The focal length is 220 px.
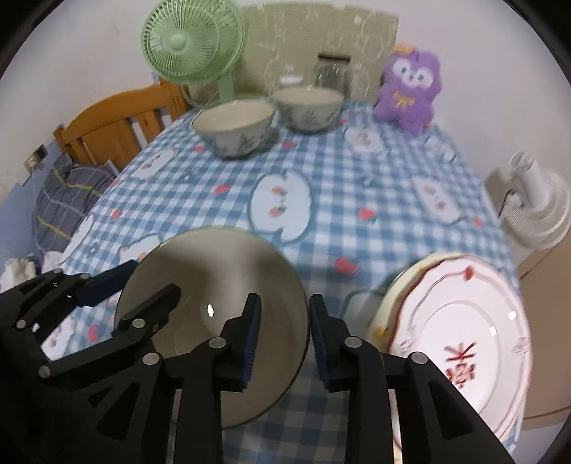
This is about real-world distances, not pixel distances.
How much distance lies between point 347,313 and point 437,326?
81 millimetres

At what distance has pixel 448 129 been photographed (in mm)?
424

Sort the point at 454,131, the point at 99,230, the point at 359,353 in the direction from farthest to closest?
the point at 454,131
the point at 99,230
the point at 359,353

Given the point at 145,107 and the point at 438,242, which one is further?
the point at 145,107

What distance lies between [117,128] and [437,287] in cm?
100.8

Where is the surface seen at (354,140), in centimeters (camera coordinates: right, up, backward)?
(12.6, 18.7, -34.4)

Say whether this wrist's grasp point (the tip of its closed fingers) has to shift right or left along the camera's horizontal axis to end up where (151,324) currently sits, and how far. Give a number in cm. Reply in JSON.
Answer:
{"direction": "left", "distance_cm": 7.5}

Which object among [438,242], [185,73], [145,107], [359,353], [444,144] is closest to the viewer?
[359,353]

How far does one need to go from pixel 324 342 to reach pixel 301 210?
188mm

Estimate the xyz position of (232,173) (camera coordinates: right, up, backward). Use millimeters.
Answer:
(-73, 103, -298)

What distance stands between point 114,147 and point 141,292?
0.924 meters

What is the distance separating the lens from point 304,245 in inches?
8.75

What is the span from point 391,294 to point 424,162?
0.981 ft

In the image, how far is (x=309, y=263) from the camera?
21.0cm

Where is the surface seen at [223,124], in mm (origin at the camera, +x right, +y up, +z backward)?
(-101, 202, -317)

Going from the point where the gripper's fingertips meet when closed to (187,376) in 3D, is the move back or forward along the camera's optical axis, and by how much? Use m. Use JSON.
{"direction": "back", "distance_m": 0.071}

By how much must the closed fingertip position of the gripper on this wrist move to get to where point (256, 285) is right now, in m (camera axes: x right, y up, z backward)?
(-0.019, 0.010, -0.015)

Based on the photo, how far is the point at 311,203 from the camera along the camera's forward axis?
255 mm

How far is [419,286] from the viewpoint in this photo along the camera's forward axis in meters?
0.132

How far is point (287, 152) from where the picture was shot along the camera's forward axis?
0.321 metres

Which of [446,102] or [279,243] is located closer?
[279,243]

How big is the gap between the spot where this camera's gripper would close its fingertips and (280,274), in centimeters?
2.0

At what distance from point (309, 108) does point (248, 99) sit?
0.243m

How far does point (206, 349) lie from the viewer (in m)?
0.073

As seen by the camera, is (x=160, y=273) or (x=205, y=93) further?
(x=205, y=93)

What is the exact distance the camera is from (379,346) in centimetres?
12.1

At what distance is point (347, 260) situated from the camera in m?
0.210
